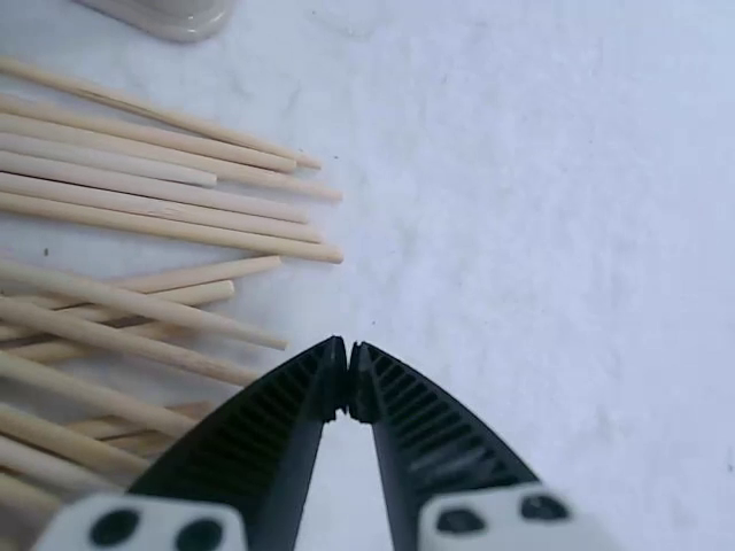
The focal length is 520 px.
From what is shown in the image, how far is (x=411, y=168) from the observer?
0.606 ft

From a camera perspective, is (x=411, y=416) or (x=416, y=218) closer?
(x=411, y=416)

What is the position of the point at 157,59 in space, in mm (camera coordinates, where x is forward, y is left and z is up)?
(165, 70, 69)

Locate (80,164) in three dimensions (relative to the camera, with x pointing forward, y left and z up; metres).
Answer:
(0.145, 0.083, 0.031)

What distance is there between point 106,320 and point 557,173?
0.548 feet

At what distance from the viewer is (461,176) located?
0.19 metres

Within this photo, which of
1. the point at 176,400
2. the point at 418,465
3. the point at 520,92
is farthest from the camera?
the point at 520,92

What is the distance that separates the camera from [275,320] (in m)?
0.16

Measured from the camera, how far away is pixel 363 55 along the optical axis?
0.19m

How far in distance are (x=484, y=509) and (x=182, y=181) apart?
12.3 cm

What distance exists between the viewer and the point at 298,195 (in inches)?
6.59

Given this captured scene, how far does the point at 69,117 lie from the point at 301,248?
0.246 ft

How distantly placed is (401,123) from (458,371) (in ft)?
0.30

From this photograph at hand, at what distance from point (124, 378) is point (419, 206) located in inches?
4.19

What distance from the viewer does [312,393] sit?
0.366 feet

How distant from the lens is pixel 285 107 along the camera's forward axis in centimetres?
17.5

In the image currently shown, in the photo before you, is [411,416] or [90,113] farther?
[90,113]

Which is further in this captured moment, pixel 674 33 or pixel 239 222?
pixel 674 33

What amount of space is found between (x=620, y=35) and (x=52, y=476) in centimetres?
27.1

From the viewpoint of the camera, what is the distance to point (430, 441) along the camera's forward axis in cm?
9.4

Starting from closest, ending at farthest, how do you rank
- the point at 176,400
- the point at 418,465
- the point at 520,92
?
the point at 418,465, the point at 176,400, the point at 520,92

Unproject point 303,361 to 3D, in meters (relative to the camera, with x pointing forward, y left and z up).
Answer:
(0.124, 0.018, -0.020)

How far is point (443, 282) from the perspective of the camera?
7.02 inches
